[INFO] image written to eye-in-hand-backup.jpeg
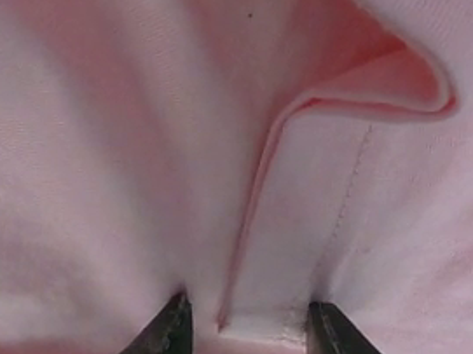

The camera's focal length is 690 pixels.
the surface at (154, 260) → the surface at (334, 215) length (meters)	0.037
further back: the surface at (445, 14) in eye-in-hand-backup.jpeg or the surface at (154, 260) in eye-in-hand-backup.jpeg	surface at (154, 260) in eye-in-hand-backup.jpeg
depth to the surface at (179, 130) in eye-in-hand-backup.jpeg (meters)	0.125
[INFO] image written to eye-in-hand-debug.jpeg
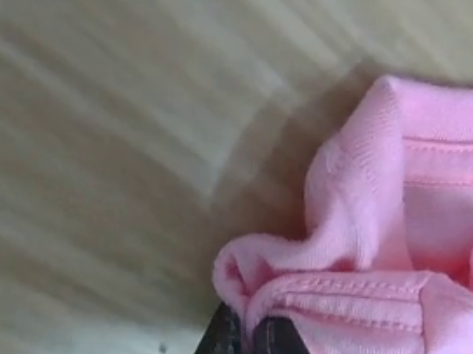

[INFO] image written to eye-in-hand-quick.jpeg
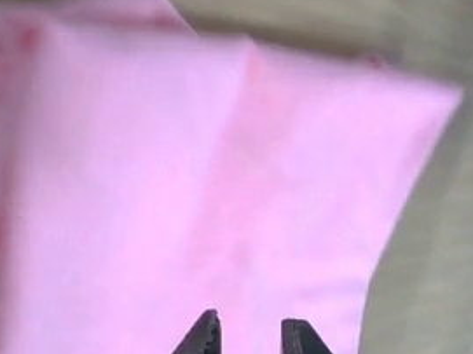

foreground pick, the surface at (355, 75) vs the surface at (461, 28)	surface at (355, 75)
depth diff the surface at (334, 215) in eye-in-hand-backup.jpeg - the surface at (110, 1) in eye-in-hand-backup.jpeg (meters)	0.022
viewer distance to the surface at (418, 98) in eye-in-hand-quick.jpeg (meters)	0.324
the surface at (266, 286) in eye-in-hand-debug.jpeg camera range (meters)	0.137
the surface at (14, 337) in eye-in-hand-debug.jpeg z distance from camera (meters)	0.135
